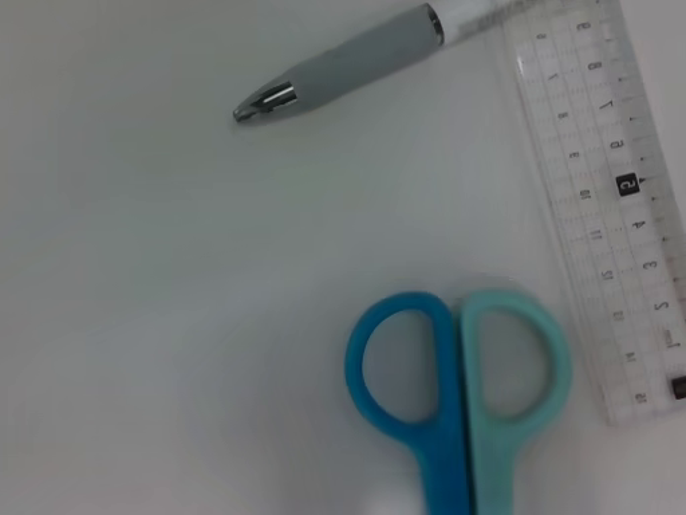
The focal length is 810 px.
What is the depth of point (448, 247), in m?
0.201
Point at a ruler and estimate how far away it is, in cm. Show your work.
Location: (615, 219)
Opposite edges: (535, 150), (652, 120)
Apparent span = sqrt((652 - 535)^2 + (150 - 120)^2) = 121 px
Actual span ≈ 2.9 cm
Distance from the camera = focal length * actual span / apparent span = 810 * 2.9 / 121 = 19.4 cm
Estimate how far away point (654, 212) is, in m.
0.199
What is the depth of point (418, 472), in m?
0.194
